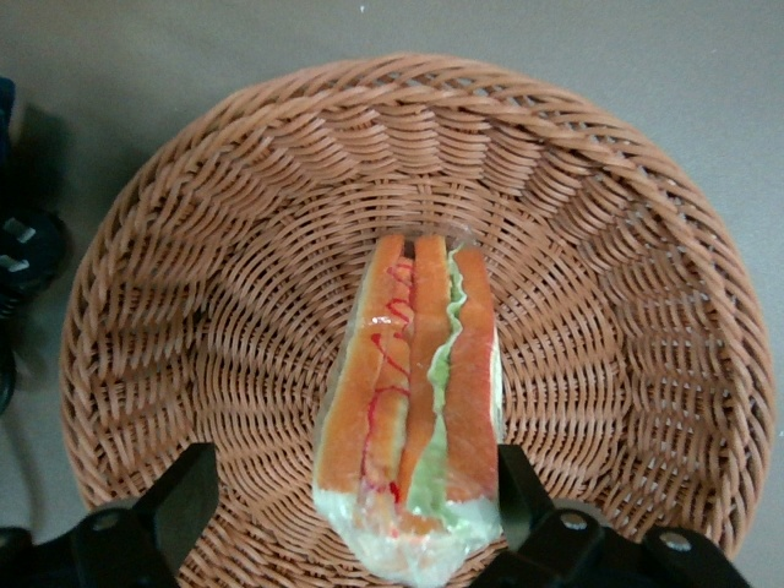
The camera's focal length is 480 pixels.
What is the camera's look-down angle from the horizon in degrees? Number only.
78

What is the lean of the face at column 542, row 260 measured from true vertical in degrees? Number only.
87

